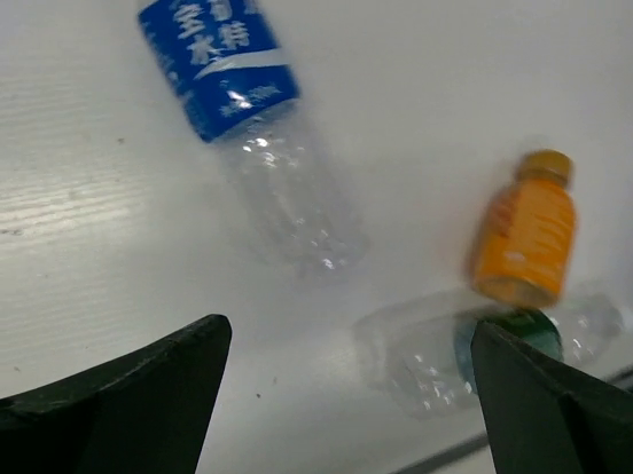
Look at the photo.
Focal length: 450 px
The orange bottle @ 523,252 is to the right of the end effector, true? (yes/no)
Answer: Yes
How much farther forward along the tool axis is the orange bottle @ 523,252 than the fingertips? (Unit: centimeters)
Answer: 13.1
